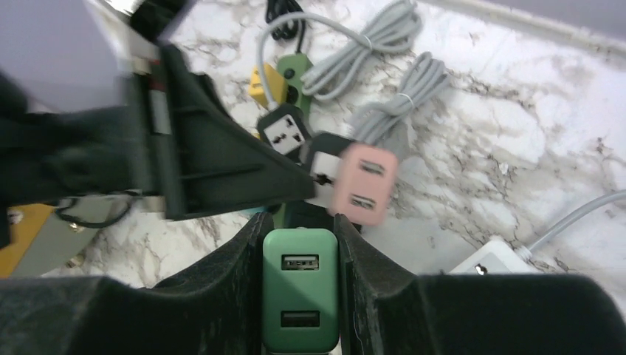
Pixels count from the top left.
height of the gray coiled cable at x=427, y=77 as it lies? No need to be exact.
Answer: 32 mm
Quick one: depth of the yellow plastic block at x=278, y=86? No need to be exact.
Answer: 385 mm
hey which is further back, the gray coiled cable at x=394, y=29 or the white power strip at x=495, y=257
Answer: The gray coiled cable
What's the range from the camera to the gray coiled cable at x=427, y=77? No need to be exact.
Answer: 367 mm
